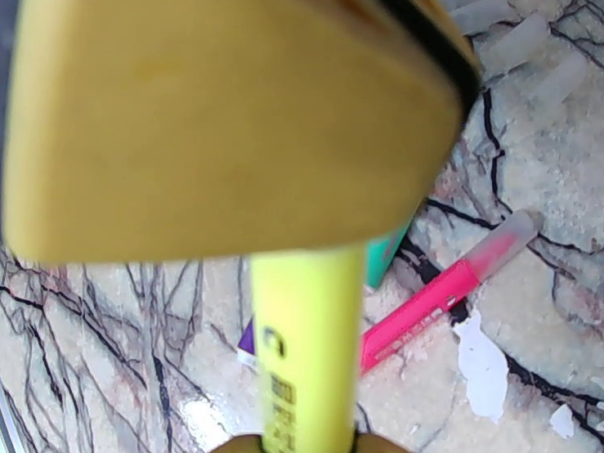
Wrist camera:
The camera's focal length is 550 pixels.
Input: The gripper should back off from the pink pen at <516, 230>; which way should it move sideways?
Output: left
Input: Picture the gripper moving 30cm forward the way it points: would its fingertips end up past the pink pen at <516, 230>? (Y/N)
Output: Y
